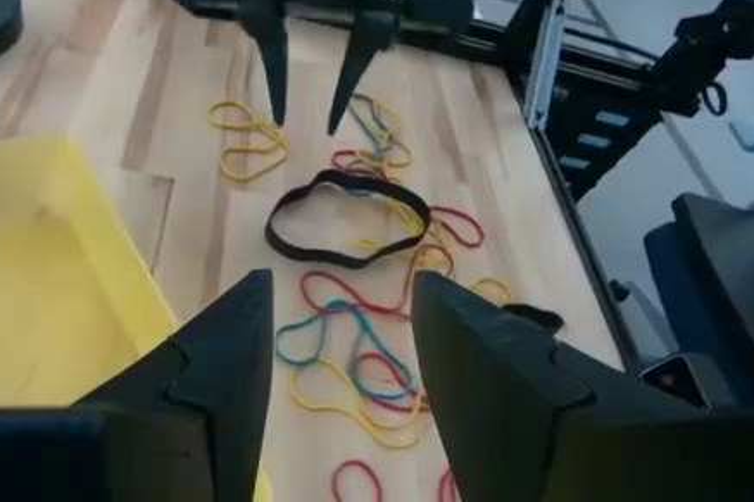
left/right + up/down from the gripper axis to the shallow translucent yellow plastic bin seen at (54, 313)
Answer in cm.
Go 15.6 cm to the left and 12.5 cm down.
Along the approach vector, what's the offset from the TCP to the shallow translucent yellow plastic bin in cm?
Around 19.5 cm to go.
